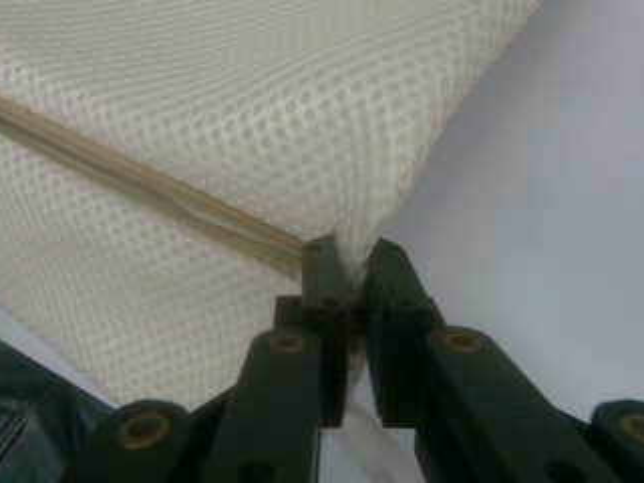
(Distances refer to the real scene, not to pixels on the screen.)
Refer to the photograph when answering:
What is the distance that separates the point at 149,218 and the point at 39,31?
81 mm

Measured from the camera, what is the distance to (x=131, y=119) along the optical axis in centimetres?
10.7

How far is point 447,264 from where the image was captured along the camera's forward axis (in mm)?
171

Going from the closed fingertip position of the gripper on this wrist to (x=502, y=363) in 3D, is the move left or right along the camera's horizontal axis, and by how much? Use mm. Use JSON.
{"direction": "right", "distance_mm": 20}

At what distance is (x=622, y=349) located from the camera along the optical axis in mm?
167

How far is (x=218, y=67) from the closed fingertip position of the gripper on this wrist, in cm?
6.1

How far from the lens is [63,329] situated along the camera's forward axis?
0.483ft

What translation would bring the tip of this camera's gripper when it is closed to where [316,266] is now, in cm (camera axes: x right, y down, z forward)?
(-0.7, -0.1, -2.4)

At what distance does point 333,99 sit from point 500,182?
10.0cm

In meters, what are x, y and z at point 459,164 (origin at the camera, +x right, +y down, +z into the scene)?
(0.052, -0.029, 0.168)

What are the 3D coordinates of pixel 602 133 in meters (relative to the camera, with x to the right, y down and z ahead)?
(0.103, -0.040, 0.163)

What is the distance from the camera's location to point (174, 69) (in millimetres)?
116

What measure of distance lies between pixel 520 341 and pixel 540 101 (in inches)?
3.58

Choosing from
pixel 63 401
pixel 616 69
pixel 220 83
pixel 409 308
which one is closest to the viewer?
pixel 409 308

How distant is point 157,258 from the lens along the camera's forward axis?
0.118 meters

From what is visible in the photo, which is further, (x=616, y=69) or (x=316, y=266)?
(x=616, y=69)

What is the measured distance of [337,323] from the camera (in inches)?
3.00

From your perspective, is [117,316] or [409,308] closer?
[409,308]

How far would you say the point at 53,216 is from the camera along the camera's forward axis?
130mm

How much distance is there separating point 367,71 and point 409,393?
2.56 inches

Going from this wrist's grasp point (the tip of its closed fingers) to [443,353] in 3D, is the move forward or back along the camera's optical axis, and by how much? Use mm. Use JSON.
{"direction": "back", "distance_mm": 47}

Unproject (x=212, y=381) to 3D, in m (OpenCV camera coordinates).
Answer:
(-0.032, 0.041, 0.126)

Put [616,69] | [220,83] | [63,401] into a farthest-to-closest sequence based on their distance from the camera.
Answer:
[63,401] > [616,69] > [220,83]

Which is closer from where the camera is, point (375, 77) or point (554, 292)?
point (375, 77)

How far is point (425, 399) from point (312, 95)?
0.064m

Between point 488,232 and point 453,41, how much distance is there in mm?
91

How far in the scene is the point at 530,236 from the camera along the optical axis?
0.551 feet
